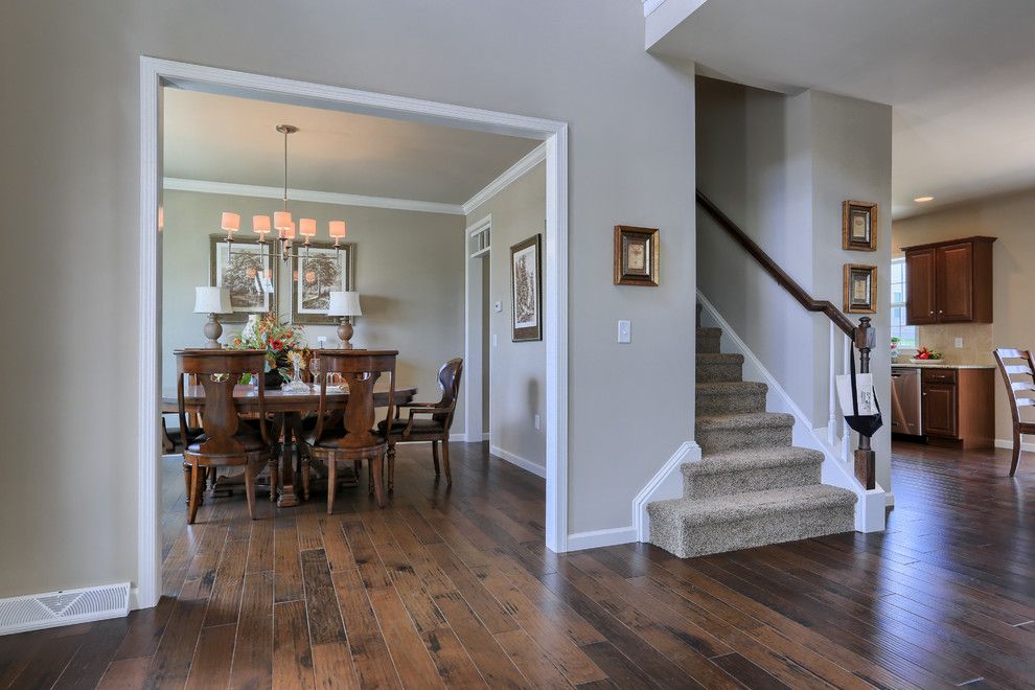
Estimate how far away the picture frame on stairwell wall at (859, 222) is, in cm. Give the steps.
Endpoints: (859, 201), (859, 251)
Real size ~ 31.6 cm
Size in the image = 251 - 201 = 50 px
Focal length ~ 620 px
Depth = focal length * real size / size in the image = 620 * 31.6 / 50 = 391.8 cm
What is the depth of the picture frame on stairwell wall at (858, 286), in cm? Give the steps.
Endpoints: (860, 264), (860, 314)
Real size ~ 31.6 cm
Size in the image = 314 - 264 = 50 px
Depth = focal length * real size / size in the image = 620 * 31.6 / 50 = 391.8 cm
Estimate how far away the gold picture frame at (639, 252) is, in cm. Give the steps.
Endpoints: (636, 226), (636, 285)
Real size ~ 30.8 cm
Size in the image = 285 - 226 = 59 px
Depth = focal length * real size / size in the image = 620 * 30.8 / 59 = 323.7 cm
